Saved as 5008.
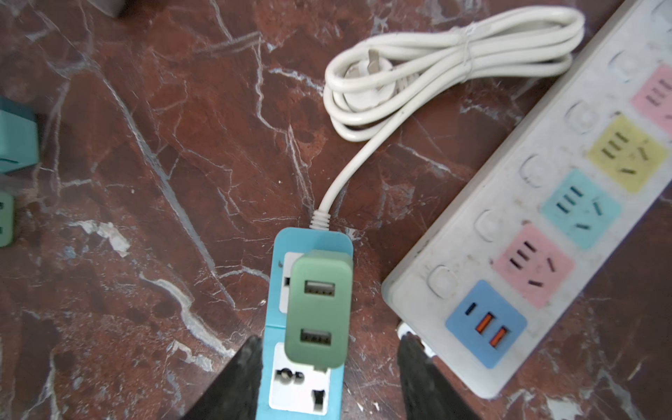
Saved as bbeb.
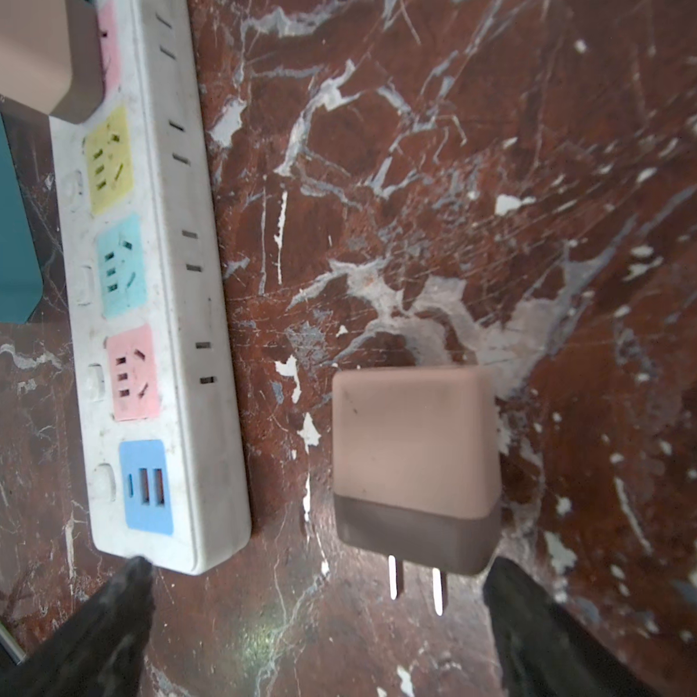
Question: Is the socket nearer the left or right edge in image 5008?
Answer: Right.

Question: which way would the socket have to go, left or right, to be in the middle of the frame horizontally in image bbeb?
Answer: Right.

